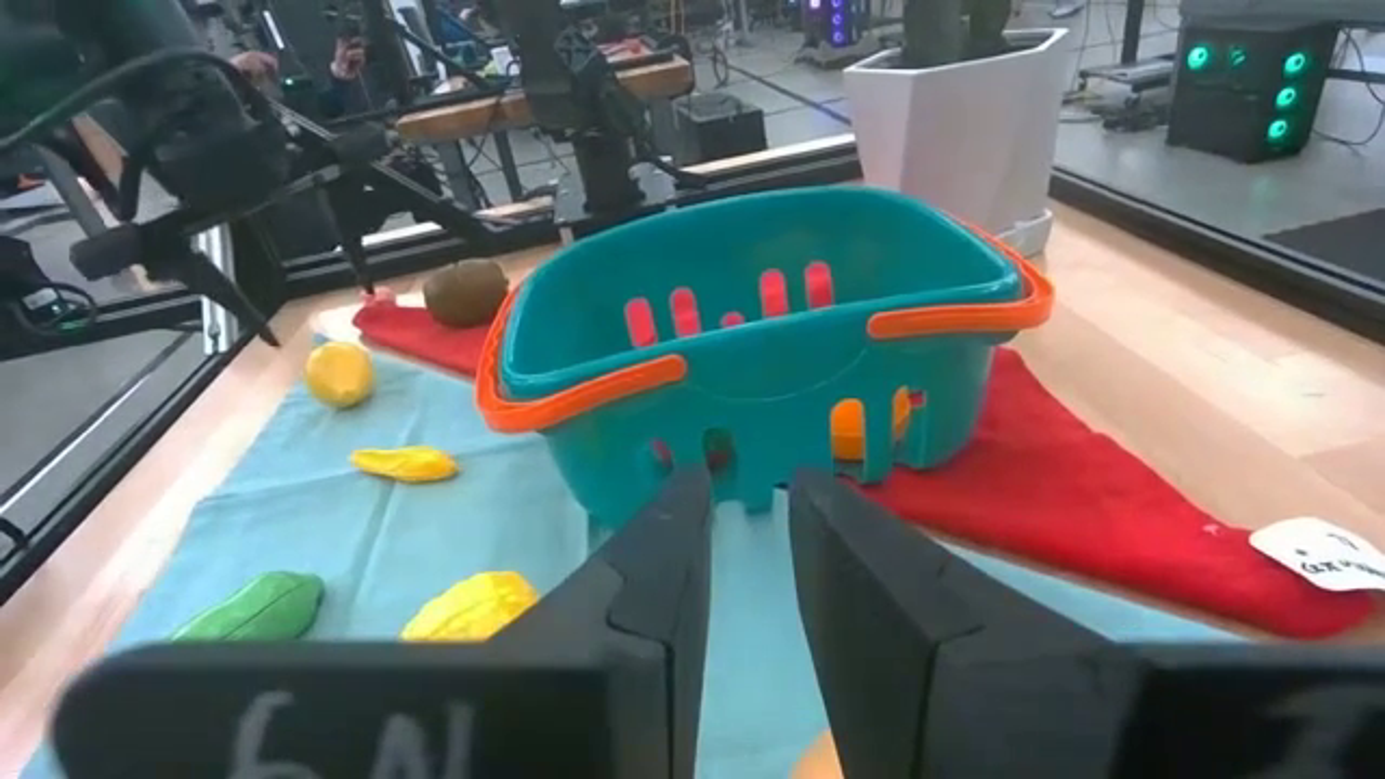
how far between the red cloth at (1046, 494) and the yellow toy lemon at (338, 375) Approx. 42.9 centimeters
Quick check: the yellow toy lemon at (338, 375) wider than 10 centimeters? No
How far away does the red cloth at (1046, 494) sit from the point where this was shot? Approx. 29.5 centimeters
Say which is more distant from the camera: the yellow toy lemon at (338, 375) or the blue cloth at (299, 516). The yellow toy lemon
